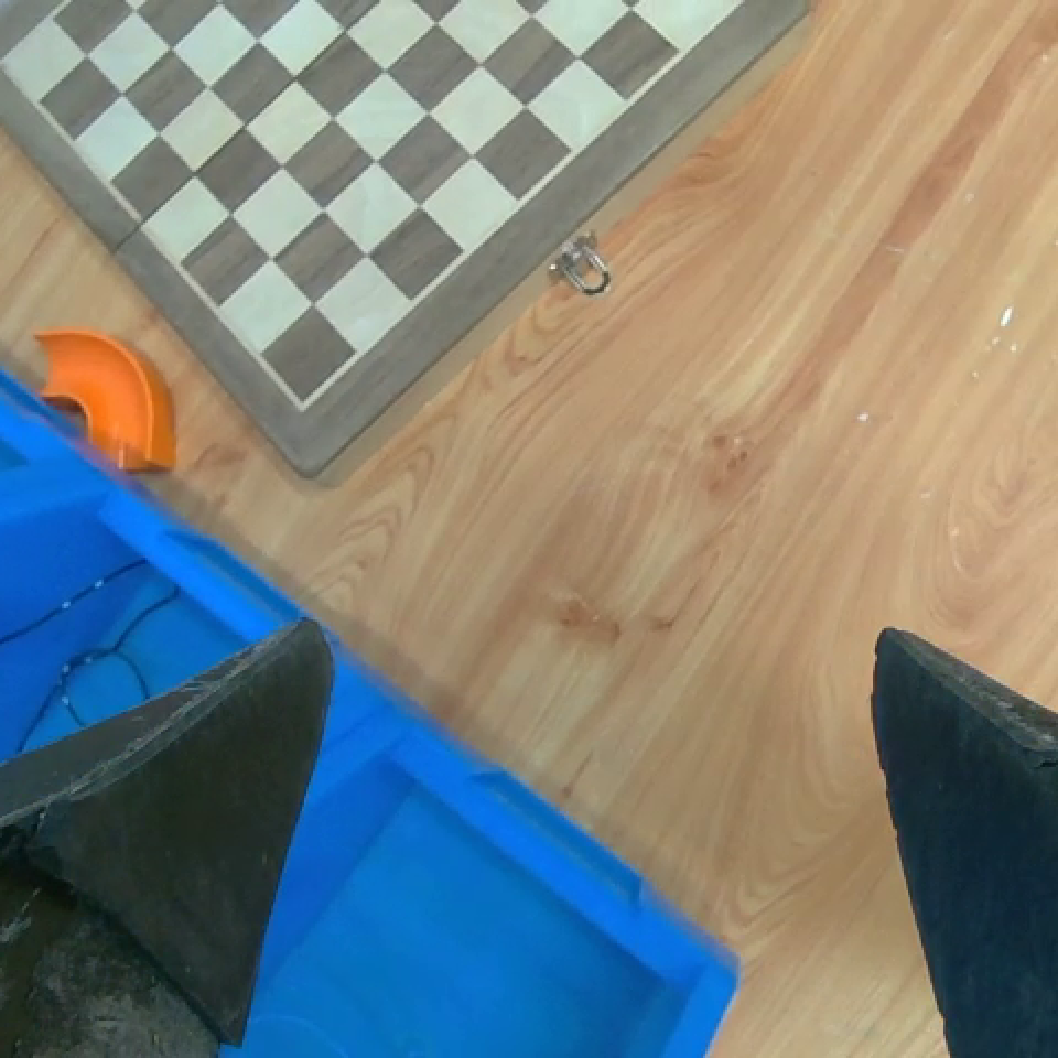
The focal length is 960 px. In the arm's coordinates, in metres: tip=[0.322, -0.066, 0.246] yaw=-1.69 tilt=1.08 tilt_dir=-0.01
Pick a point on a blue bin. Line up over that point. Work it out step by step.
Blue bin: pixel (472, 937)
Going straight down, the gripper lands at: (712, 690)
Gap right in the picture ≈ -0.094 m
Gap up in the picture ≈ -0.098 m
Picture right, in the arm's axes = (cos(yaw), sin(yaw)) = (cos(-1.69), sin(-1.69)) = (-0.119, -0.993)
Picture up, in the arm's axes = (-sin(yaw), cos(yaw)) = (0.993, -0.119)
Move = gap right * picture right + gap up * picture up = -0.094 * (-0.119, -0.993) + (-0.098) * (0.993, -0.119) = (-0.086, 0.105) m
New position = tip + move = (0.322, -0.066) + (-0.086, 0.105) = (0.236, 0.039) m
Length of the move = sqrt((-0.086)^2 + 0.105^2) = 0.136 m
Lined up to begin with (within 0.02 m)? 0.136 >= 0.02, so no
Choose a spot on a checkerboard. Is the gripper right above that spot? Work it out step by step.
Checkerboard: pixel (316, 142)
Going straight down, the gripper lands at: (712, 690)
Gap right in the picture ≈ -0.167 m
Gap up in the picture ≈ 0.233 m
Picture right, in the arm's axes = (cos(yaw), sin(yaw)) = (cos(-1.69), sin(-1.69)) = (-0.119, -0.993)
Picture up, in the arm's axes = (-sin(yaw), cos(yaw)) = (0.993, -0.119)
Move = gap right * picture right + gap up * picture up = -0.167 * (-0.119, -0.993) + 0.233 * (0.993, -0.119) = (0.251, 0.138) m
New position = tip + move = (0.322, -0.066) + (0.251, 0.138) = (0.573, 0.072) m
Length of the move = sqrt(0.251^2 + 0.138^2) = 0.286 m
Lined up (within 0.02 m)? 0.286 >= 0.02, so no
